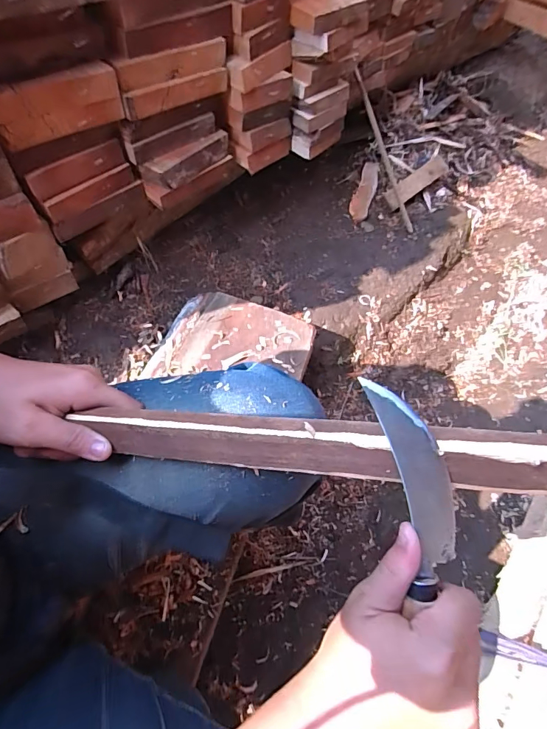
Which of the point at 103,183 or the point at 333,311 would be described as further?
the point at 333,311

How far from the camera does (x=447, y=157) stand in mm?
1332

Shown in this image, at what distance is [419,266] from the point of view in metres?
1.132

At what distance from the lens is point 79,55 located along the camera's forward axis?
66.1cm

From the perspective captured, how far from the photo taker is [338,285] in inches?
43.38

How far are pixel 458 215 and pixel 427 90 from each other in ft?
1.557

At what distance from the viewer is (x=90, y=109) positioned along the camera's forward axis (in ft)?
2.276

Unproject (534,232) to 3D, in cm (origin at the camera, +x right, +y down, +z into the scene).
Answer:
(82.1, -41.7, 131.8)

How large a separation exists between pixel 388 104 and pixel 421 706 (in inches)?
59.77

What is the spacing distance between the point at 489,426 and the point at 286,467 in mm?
836

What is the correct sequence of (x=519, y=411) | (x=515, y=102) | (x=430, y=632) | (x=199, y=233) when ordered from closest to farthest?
(x=430, y=632) < (x=519, y=411) < (x=199, y=233) < (x=515, y=102)

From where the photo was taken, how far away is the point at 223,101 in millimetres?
839

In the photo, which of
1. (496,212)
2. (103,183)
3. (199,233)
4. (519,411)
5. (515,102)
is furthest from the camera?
(515,102)

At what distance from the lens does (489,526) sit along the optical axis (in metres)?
0.800

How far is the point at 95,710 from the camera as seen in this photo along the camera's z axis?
310mm

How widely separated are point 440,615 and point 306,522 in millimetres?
716

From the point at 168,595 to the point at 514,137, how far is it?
177.8 cm

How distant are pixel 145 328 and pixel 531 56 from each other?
5.953ft

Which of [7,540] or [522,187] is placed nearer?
[7,540]

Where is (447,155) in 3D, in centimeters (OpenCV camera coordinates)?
(55.5, -66.5, 133.1)

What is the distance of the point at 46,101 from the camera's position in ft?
2.139

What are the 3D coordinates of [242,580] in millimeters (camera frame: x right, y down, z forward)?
(-64, 440, 852)

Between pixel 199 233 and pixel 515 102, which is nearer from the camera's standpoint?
pixel 199 233
